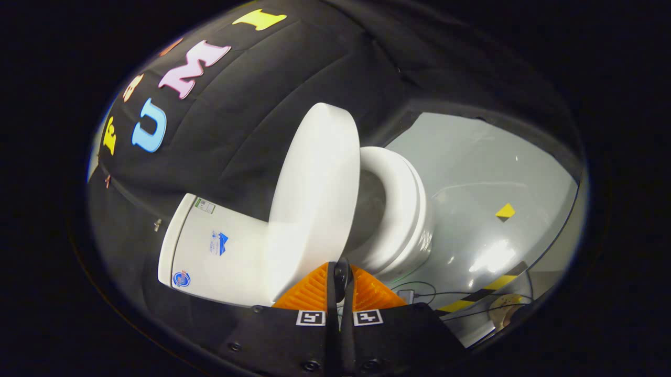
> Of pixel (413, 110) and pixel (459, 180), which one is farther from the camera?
pixel (413, 110)
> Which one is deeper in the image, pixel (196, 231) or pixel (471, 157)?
pixel (471, 157)
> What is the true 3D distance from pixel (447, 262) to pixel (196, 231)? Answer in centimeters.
68.0
